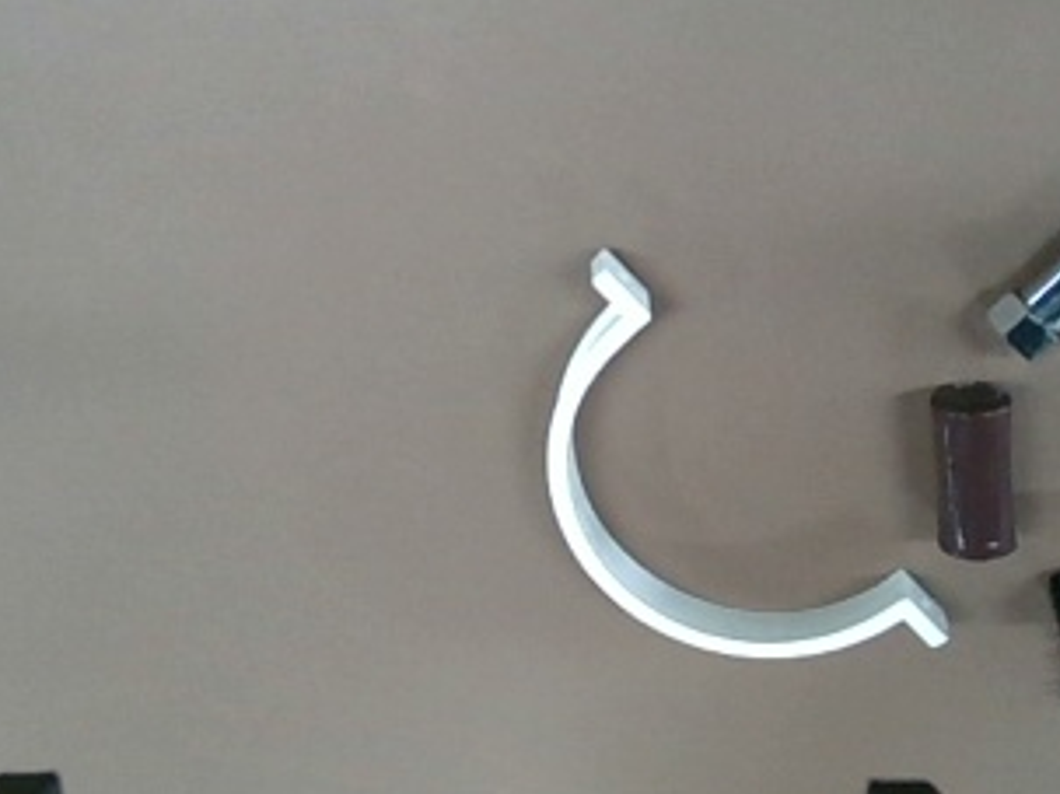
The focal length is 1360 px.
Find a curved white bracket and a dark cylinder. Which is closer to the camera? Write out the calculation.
Curved white bracket: pixel (760, 634), depth ~ 54.0 cm
Dark cylinder: pixel (970, 414), depth ~ 48.5 cm
Comparison: 48.5 < 54.0
Closer to the camera: dark cylinder
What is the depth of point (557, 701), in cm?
58.2
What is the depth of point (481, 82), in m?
0.495
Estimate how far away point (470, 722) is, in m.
0.593
